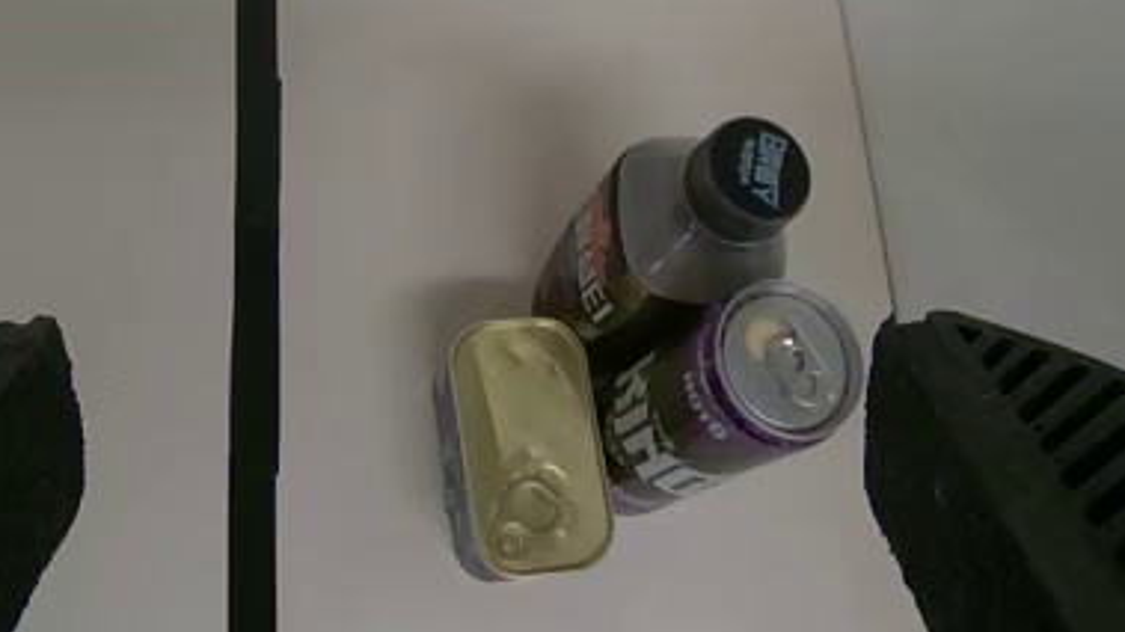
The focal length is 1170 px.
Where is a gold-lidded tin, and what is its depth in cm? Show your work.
Position in the image: (517, 437)
Endpoints: (501, 323), (537, 575)
Span in the image = √((537 − 501)² + (575 − 323)²) = 255 px
Real span ≈ 9.8 cm
Depth = focal length × real span ÷ span in the image = 1170 × 9.8 ÷ 255 = 45.0 cm
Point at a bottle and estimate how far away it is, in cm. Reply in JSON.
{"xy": [684, 224], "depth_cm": 40.4}
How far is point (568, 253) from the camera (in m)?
0.464
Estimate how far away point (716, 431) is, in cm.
38.3
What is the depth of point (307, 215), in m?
0.507
